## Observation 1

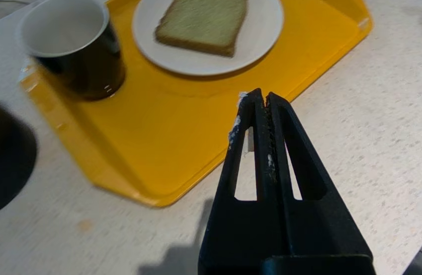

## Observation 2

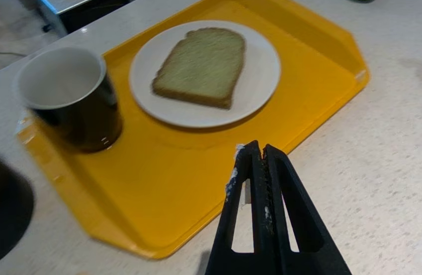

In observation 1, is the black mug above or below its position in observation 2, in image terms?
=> Above.
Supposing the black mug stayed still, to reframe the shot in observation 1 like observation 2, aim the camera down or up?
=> Up.
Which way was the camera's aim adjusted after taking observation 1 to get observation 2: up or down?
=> Up.
